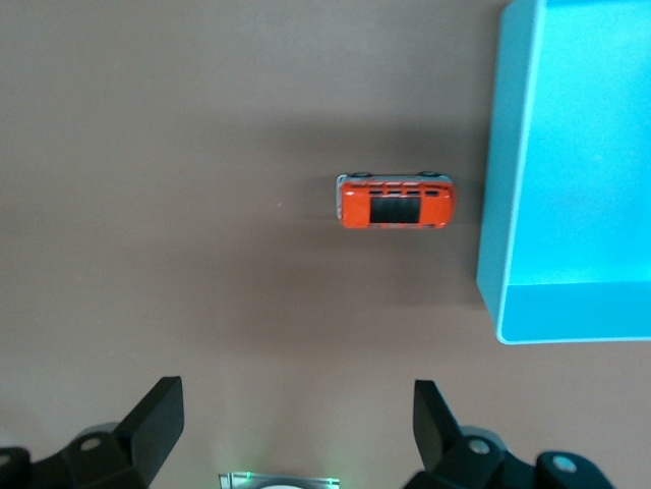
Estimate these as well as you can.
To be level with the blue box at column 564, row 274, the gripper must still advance 0.30 m.
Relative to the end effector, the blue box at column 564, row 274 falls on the right.
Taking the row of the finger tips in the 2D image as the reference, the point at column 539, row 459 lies below it.
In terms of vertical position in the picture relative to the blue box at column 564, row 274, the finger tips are further down.
